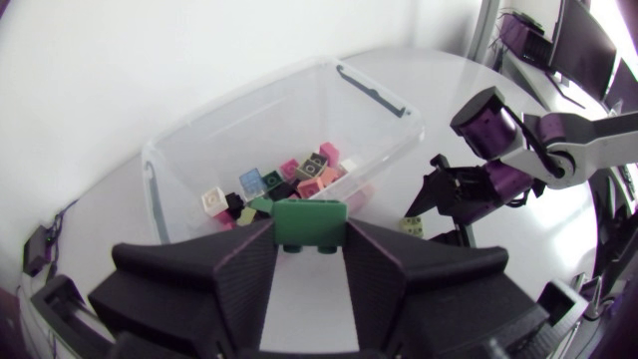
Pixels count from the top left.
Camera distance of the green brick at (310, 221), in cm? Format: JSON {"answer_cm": 9.2}
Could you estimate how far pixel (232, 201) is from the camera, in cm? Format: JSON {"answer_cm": 33.2}
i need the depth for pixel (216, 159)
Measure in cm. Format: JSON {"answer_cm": 29.8}
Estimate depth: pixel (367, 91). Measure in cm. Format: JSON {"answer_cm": 26.8}
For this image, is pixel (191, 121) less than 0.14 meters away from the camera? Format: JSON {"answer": false}
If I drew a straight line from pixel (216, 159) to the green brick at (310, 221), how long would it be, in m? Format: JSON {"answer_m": 0.246}
